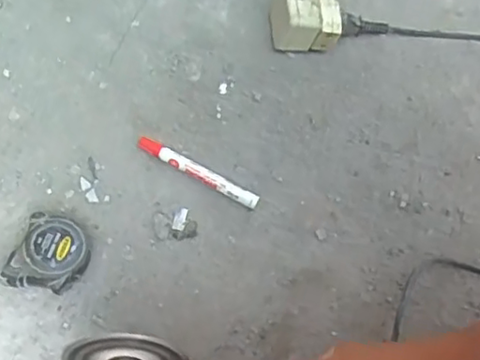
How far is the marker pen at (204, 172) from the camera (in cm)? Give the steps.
Opposite edges: (138, 139), (256, 204)
Physical size across the line of sight ≈ 14.8 cm
Size in the image = √((256 − 138)² + (204 − 139)²) = 135 px
Focal length ≈ 640 px
Distance from the camera = focal length × physical size ÷ size in the image = 640 × 14.8 ÷ 135 = 70.2 cm
